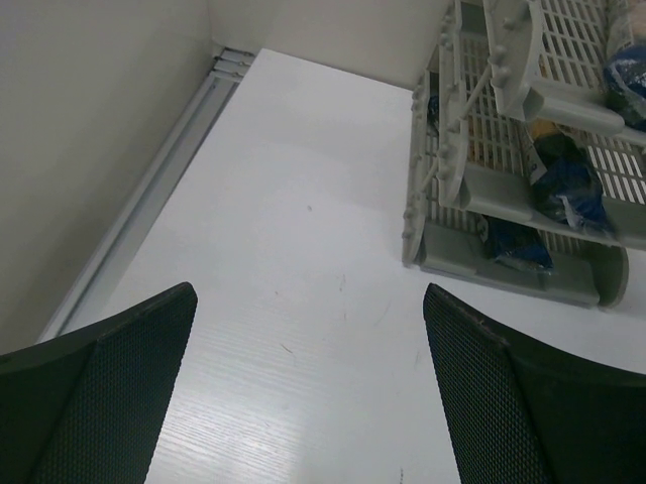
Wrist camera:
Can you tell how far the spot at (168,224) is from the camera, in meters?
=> 0.431 m
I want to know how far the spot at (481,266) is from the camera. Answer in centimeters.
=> 44.7 cm
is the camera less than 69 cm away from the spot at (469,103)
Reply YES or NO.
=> YES
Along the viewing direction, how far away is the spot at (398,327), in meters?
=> 0.406 m
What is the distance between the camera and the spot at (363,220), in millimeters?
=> 473 mm
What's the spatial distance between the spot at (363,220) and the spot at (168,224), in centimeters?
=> 22.2 cm
